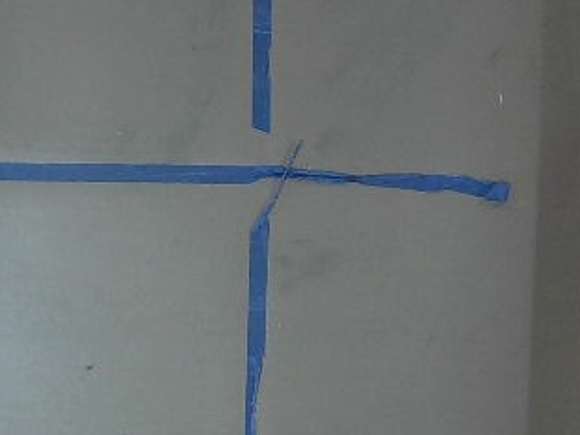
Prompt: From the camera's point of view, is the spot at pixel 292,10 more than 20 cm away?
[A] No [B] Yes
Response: [B]

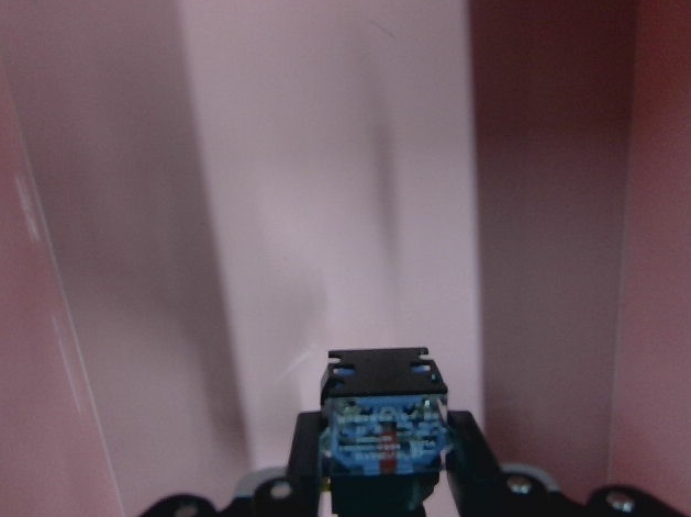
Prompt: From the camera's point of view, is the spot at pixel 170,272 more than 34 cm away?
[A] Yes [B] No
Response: [B]

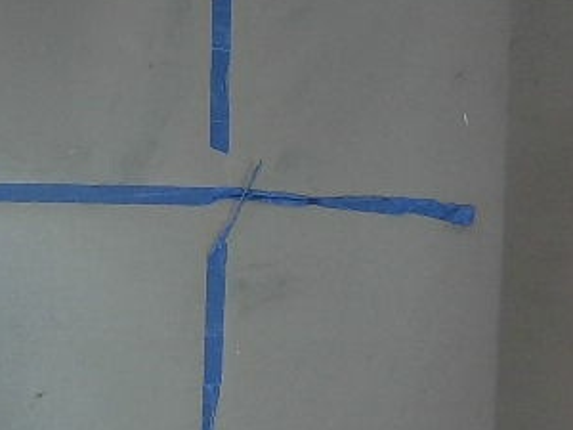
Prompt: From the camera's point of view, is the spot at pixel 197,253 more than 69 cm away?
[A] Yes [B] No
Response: [B]

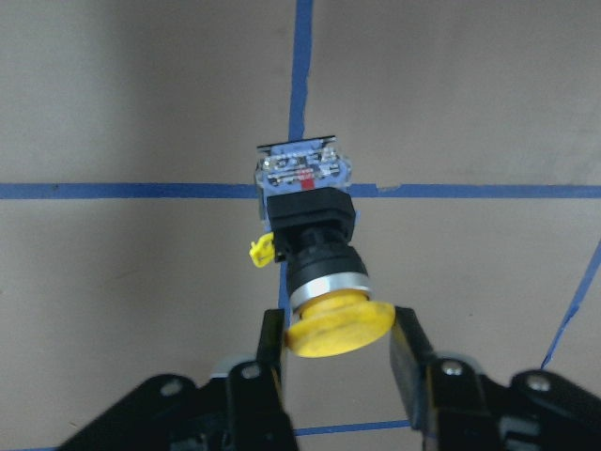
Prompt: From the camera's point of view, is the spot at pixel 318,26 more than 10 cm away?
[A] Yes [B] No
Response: [A]

